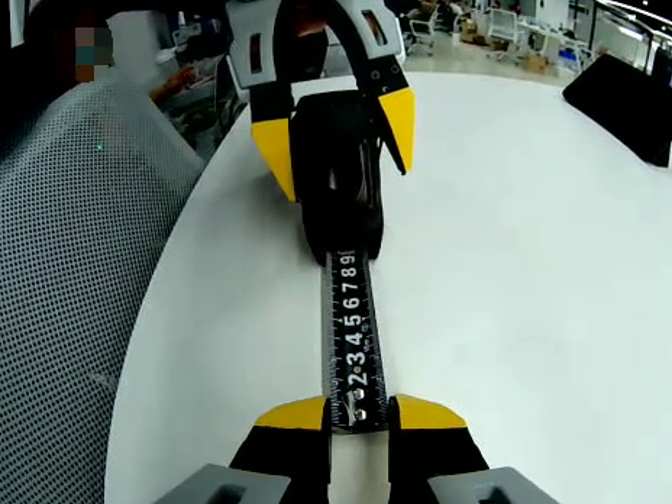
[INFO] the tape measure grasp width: 2 centimetres
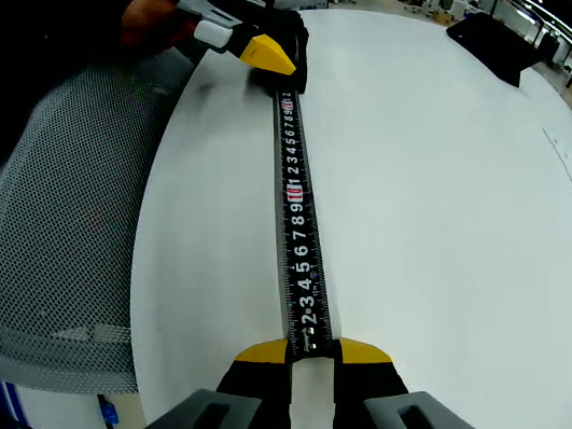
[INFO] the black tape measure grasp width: 2 centimetres
